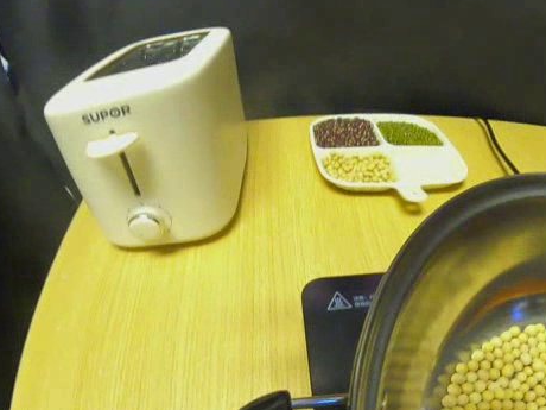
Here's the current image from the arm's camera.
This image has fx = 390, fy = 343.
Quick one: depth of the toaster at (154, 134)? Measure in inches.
Somewhere near 10 inches.
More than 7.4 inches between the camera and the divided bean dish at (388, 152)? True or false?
true
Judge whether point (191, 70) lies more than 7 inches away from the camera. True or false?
true
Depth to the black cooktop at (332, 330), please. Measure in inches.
It's roughly 7 inches from the lens.
